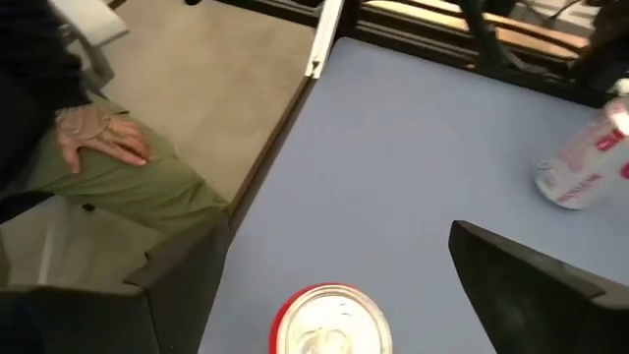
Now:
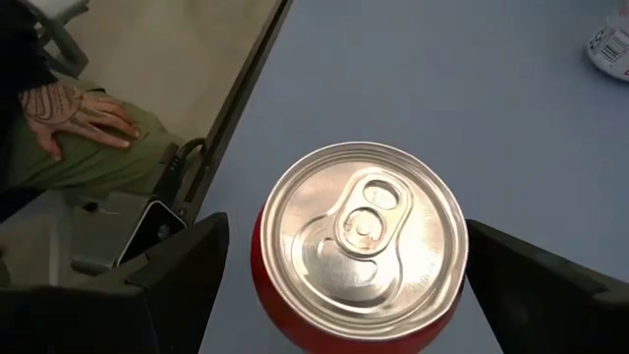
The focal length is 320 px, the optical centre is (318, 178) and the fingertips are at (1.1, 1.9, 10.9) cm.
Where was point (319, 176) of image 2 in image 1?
[315, 307]
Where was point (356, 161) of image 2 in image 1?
[338, 297]
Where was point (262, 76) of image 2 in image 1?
[282, 153]
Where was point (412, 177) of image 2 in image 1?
[369, 315]
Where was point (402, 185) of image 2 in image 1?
[362, 319]
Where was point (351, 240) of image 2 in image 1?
[328, 349]
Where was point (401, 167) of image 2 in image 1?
[365, 306]
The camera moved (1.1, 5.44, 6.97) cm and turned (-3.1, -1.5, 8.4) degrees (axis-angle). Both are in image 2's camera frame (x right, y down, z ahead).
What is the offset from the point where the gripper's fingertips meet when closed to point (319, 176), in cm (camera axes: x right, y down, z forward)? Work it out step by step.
Match in image 1: (315, 307)
Lens distortion: small
Without the rotation = (315, 307) rotated by (3.1, 1.5, -8.4) degrees = (341, 286)
Shift in y = 286 - 176 = 110 px
Pixels from centre = 286 - 178 = 108 px
Depth = (focal length * move down - pixels from centre * move ahead) / shift = (320 * 5.44 - 108 * 6.97) / 110 = (1740.8 - 752.76) / 110 = 988.04 / 110 = 9.0 cm
Right of the camera = (x - centre x) * depth / focal length = (319 - 318) * 9.0 / 320 = 0.0 cm
Down from the camera = (y - centre y) * depth / focal length = (176 - 178) * 9.0 / 320 = -0.1 cm
From the fingertips = (right, down, depth) - fingertips = (0.0, -0.1, 9.0) - (1.1, 1.9, 10.9) = (-1.1, -2.0, -1.9) cm
Between the fingers? no
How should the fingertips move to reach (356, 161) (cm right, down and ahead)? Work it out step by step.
Match in image 1: (338, 297)
Lens distortion: small
Without the rotation = (338, 297) rotated by (3.1, 1.5, -8.4) degrees = (362, 273)
Shift in y = 273 - 161 = 112 px
Pixels from centre = 273 - 178 = 95 px
Depth = (focal length * move down - pixels from centre * move ahead) / shift = (320 * 5.44 - 95 * 6.97) / 112 = (1740.8 - 662.15) / 112 = 1078.65 / 112 = 9.6 cm
Right of the camera = (x - centre x) * depth / focal length = (356 - 318) * 9.6 / 320 = 1.1 cm
Down from the camera = (y - centre y) * depth / focal length = (161 - 178) * 9.6 / 320 = -0.5 cm
From the fingertips = (right, down, depth) - fingertips = (1.1, -0.5, 9.6) - (1.1, 1.9, 10.9) = (0.0, -2.4, -1.3) cm
Between the fingers? no
